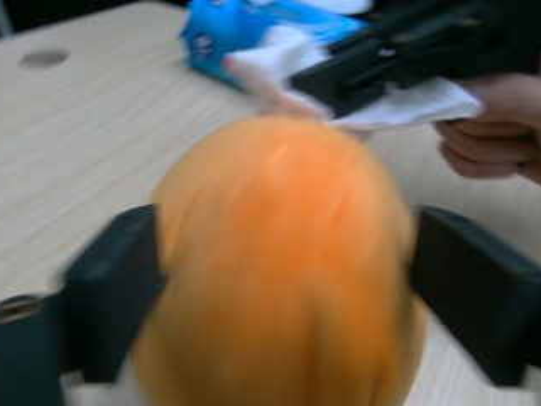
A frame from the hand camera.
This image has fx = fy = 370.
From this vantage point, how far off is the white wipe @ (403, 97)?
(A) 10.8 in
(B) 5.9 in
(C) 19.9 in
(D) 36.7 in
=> B
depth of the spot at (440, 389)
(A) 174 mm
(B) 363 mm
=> A
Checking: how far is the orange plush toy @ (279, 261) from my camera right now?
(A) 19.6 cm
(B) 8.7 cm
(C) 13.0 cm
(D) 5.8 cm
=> B
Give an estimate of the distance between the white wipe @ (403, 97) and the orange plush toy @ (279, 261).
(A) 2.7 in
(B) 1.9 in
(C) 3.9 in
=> C
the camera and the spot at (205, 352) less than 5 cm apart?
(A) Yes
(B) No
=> B
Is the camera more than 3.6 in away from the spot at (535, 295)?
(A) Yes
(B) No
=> B
